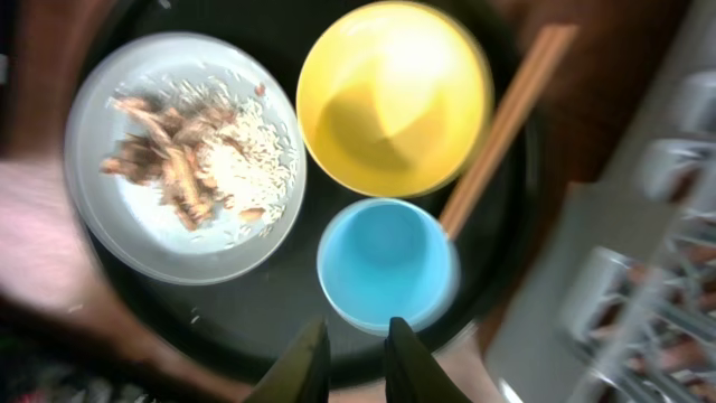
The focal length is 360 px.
- right or left: where does the yellow bowl at x=391, y=95 have to go to get to the food scraps at x=191, y=162?
- left
- Would the gripper fingertips undershoot the yellow bowl at x=391, y=95 given a forward move of 10 centimetres? True or false?
- true
- On screen, relative to the food scraps at x=191, y=162, is the yellow bowl at x=391, y=95 up or down?
- up
